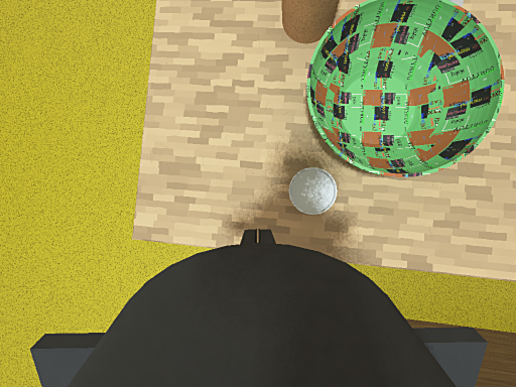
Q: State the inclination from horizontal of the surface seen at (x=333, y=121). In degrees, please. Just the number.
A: 45
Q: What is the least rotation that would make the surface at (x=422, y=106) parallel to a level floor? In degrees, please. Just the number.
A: 41
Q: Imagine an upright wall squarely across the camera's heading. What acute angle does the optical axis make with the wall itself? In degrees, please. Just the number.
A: 6
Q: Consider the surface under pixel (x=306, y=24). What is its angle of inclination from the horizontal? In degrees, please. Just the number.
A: 89
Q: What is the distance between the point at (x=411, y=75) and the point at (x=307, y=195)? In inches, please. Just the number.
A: 7
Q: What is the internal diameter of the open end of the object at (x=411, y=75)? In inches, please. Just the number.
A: 7
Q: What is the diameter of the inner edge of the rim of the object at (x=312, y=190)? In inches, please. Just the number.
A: 2
